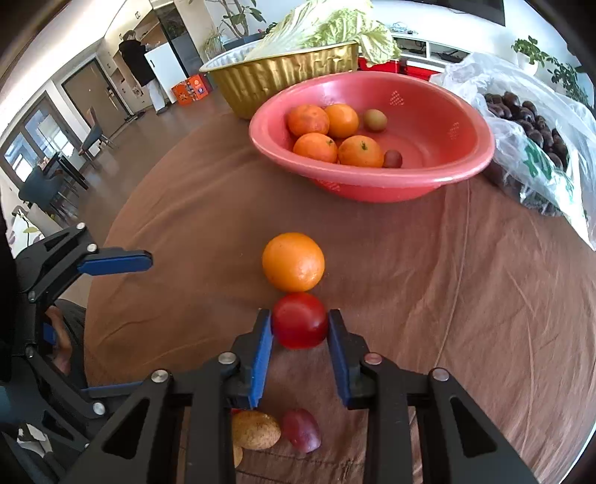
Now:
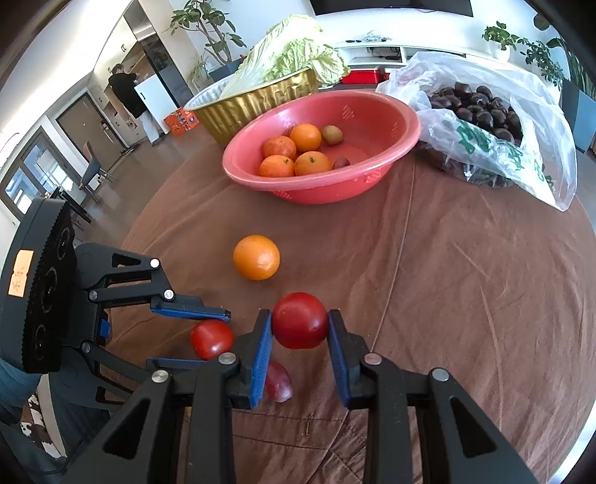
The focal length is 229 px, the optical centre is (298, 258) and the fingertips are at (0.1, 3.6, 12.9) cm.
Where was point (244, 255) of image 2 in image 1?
[281, 259]
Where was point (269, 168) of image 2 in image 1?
[308, 147]
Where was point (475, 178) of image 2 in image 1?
[528, 202]
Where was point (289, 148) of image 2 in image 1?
[331, 127]
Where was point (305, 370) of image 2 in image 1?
[345, 416]
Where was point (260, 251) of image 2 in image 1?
[303, 256]
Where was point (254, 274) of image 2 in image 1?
[292, 285]
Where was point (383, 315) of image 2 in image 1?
[440, 352]
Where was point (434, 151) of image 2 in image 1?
[493, 163]
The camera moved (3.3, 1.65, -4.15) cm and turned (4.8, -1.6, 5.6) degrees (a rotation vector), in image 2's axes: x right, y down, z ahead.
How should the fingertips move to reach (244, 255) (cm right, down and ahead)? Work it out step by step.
In image 1: (281, 259)
Lens distortion: small
Without the rotation = (281, 259) rotated by (-4.8, 1.6, -5.6) degrees = (288, 280)
Shift in x = 288 - 244 = 44 px
Pixels from centre = 288 - 298 = -10 px
Depth = (focal length · move right - pixels from centre · move ahead) / shift = (229 · 3.3 - (-10) · (-4.15)) / 44 = (755.7 - 41.5) / 44 = 714.2 / 44 = 16.2 cm
Right of the camera = (x - centre x) · depth / focal length = (244 - 298) · 16.2 / 229 = -3.8 cm
Down from the camera = (y - centre y) · depth / focal length = (255 - 258) · 16.2 / 229 = -0.2 cm
Offset = (right, down, depth) - fingertips = (-3.8, -0.2, 16.2) - (0.1, 3.6, 12.9) = (-3.9, -3.8, 3.3) cm
Between the fingers? no
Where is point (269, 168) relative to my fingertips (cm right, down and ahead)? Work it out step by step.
In image 1: (308, 147)
Lens distortion: too large to triangulate
Estimated depth ≈ 21.1 cm
Right of the camera ≈ -2.9 cm
Down from the camera ≈ -8.9 cm
Offset = (right, down, depth) - fingertips = (-2.9, -8.9, 21.1) - (0.1, 3.6, 12.9) = (-3.0, -12.5, 8.2) cm
Between the fingers? no
